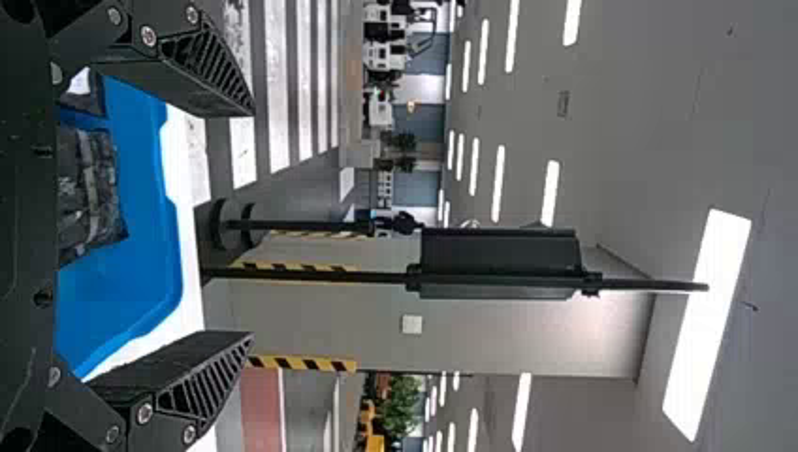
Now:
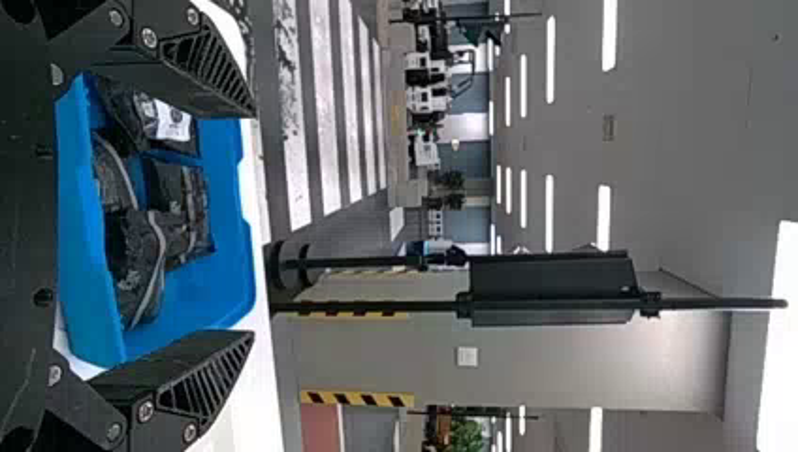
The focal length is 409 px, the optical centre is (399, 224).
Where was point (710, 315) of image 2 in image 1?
[638, 294]
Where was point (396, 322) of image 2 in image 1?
[343, 289]
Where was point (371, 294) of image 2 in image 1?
[318, 260]
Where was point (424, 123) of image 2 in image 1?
[380, 81]
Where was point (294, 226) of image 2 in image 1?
[237, 184]
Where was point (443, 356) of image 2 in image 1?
[388, 324]
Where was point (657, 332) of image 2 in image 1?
[589, 307]
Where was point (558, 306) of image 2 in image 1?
[505, 282]
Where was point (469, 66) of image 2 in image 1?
[430, 25]
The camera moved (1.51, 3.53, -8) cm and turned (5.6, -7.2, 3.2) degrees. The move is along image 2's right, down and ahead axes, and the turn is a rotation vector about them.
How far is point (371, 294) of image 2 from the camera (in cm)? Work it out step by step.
Match in image 1: (318, 260)
Lens distortion: small
Without the rotation = (318, 260) rotated by (-5.6, 7.2, -3.2) degrees = (373, 303)
Parallax in y = 303 - 294 = 9 px, too small to triangulate
Estimated depth ≈ 281.4 cm
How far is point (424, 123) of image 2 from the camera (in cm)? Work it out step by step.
Match in image 1: (380, 81)
Lens distortion: small
Without the rotation = (380, 81) rotated by (-5.6, 7.2, -3.2) degrees = (425, 124)
Parallax in x = 425 - 424 = 1 px, too small to triangulate
Estimated depth ≈ 982.3 cm
